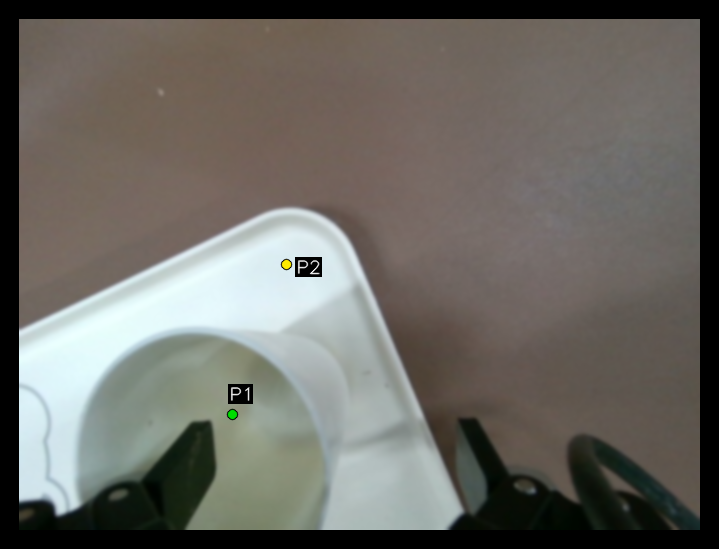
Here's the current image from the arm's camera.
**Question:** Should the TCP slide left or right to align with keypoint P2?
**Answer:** I'd say left.

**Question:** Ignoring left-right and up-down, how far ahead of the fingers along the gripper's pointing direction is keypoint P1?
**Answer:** Looks like 2.5 cm.

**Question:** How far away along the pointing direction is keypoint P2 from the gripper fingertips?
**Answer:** Roughly 4.1 cm ahead of the tips.

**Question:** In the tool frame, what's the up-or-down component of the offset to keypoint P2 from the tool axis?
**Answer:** Moving 6.1 cm up aligns it.

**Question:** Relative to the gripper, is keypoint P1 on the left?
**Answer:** yes

